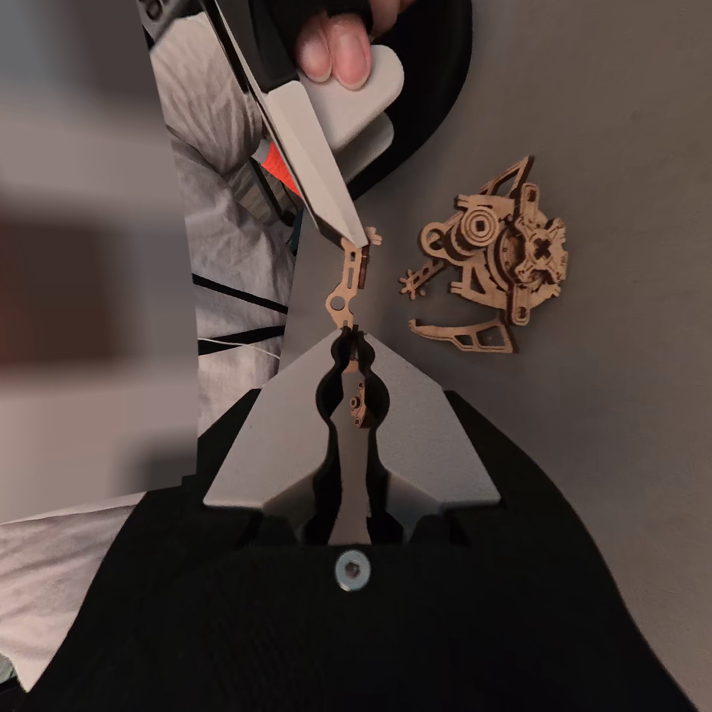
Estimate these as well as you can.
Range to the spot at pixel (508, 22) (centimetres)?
The depth is 17.6cm.

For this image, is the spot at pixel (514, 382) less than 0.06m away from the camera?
no

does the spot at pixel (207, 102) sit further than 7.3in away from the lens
yes

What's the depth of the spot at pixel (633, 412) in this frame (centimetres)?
It's 10.6cm away.

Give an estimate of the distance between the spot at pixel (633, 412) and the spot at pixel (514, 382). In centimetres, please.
approx 4.1cm

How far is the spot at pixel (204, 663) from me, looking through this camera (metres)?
Depth: 0.041m.

